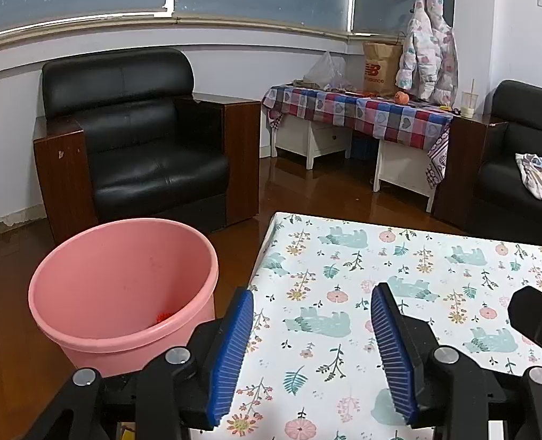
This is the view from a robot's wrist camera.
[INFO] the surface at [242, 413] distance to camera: 0.2 metres
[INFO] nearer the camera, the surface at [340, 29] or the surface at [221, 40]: the surface at [221, 40]
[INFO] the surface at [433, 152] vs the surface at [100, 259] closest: the surface at [100, 259]
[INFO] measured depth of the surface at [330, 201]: 1.7 metres
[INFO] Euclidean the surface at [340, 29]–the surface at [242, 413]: 2.7 metres
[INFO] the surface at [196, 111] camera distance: 1.3 metres
